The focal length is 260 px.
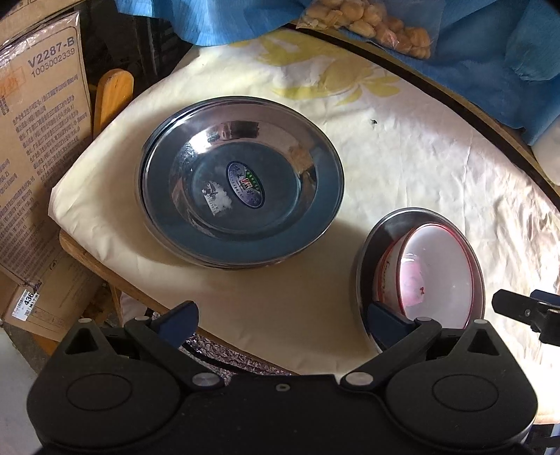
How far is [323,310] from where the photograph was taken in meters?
0.189

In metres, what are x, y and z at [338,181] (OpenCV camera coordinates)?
(0.044, -0.046, 0.198)

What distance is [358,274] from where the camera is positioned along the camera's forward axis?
158 millimetres

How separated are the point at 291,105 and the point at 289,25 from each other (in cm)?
15.3

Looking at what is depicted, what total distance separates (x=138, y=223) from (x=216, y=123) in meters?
0.110

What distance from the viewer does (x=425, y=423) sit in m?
0.039

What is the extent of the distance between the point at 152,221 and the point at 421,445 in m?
0.184

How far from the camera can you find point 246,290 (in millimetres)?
184

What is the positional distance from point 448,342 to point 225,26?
0.358 m

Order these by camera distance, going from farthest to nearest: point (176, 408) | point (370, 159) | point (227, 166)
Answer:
point (370, 159) > point (227, 166) > point (176, 408)

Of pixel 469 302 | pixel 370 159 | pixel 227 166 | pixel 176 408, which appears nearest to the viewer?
pixel 176 408

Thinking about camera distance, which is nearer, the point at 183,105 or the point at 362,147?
the point at 183,105

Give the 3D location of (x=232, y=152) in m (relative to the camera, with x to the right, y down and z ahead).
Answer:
(-0.045, -0.079, 0.219)

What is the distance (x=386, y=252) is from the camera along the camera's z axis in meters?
0.164

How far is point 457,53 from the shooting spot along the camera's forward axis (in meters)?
0.246

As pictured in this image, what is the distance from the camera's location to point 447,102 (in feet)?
0.887

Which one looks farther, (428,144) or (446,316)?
(428,144)

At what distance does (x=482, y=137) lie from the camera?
0.872 ft

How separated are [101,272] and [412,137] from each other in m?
0.347

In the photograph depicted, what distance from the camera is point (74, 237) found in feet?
0.554

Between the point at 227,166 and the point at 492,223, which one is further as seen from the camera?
the point at 492,223

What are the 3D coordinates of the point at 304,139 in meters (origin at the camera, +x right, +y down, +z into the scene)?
(0.019, -0.090, 0.218)

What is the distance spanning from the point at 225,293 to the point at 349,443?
15.1cm
